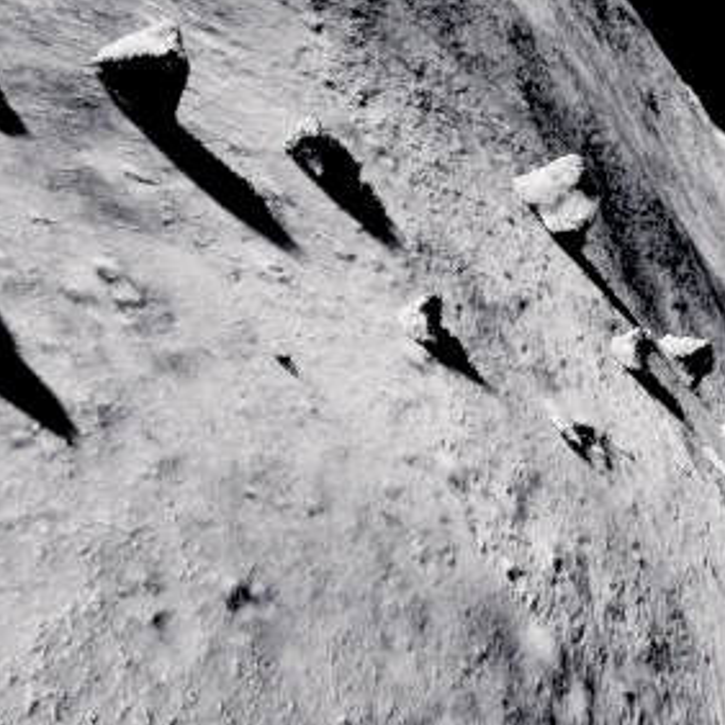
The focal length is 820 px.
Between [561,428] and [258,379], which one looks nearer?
[258,379]

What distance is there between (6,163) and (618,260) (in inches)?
2644

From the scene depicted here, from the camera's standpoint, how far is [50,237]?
1390 cm

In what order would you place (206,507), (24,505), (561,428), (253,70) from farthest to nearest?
(253,70) → (561,428) → (206,507) → (24,505)

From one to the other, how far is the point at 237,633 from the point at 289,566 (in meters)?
1.70

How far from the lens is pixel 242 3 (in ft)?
122

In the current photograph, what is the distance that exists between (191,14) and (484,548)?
81.0 feet

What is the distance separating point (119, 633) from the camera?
9513 millimetres

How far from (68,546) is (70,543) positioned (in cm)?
5

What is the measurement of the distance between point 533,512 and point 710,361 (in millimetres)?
47960

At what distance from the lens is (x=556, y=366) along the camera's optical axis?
34.6 m

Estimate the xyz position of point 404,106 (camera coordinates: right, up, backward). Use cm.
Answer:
(248, 1479, -4586)

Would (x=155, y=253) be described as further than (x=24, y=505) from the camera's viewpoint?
Yes

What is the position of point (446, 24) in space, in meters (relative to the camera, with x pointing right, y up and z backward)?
(6.81, 27.89, -64.17)

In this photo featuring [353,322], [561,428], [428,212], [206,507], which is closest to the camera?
[206,507]

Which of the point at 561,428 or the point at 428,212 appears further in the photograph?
the point at 428,212

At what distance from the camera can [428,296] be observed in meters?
24.9

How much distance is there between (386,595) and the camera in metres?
13.8

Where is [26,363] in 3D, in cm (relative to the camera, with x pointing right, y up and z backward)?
(-402, 11, -1121)

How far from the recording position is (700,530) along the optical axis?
32241 millimetres

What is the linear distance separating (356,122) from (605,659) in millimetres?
27504

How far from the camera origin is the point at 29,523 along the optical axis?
31.5ft

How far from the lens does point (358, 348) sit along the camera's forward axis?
2093 centimetres
